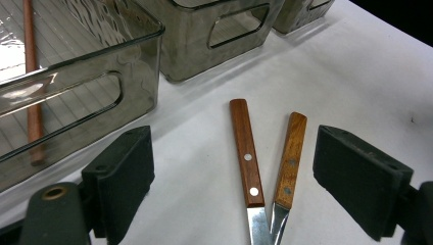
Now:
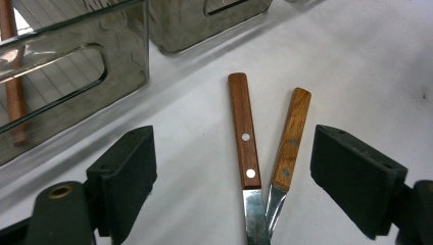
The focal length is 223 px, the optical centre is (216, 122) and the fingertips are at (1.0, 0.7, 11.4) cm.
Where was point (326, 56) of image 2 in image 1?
[318, 84]
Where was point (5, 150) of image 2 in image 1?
[21, 169]
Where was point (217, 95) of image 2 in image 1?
[219, 119]
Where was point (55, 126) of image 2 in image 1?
[70, 146]
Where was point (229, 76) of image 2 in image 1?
[230, 101]
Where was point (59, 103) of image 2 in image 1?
[75, 125]
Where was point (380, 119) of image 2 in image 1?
[373, 141]
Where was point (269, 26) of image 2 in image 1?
[264, 57]
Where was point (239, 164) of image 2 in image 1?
[242, 183]
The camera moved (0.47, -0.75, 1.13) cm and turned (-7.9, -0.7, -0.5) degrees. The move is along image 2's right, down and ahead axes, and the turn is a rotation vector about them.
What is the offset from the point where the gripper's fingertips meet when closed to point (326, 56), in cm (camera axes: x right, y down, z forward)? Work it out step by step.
Same point in image 1: (318, 84)
Lens distortion: small
With the camera's turn undone = (318, 84) rotated by (7.9, 0.7, 0.5) degrees = (325, 52)
Disparity in y = 52 - 56 = -4 px, too small to triangulate
Depth by eye: about 24.9 cm
Right of the camera: about 12.4 cm
Down from the camera: about -7.5 cm
From the fingertips = (right, down, depth) - fingertips = (12.4, -7.5, 24.9) - (1.0, 0.7, 11.4) = (11.4, -8.2, 13.5) cm
If I closed now, would that point be between the fingertips? no
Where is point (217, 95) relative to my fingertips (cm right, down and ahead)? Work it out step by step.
Same point in image 1: (219, 119)
Lens distortion: small
With the camera's turn undone = (219, 119) rotated by (7.9, 0.7, 0.5) degrees = (222, 88)
Disparity in y = 88 - 95 = -7 px, too small to triangulate
Depth by eye: about 19.0 cm
Right of the camera = (x - centre x) * depth / focal length = (217 - 216) * 19.0 / 223 = 0.1 cm
Down from the camera = (y - centre y) * depth / focal length = (95 - 122) * 19.0 / 223 = -2.3 cm
From the fingertips = (right, down, depth) - fingertips = (0.1, -2.3, 19.0) - (1.0, 0.7, 11.4) = (-0.9, -3.0, 7.6) cm
If I closed now, would that point be between the fingertips? no
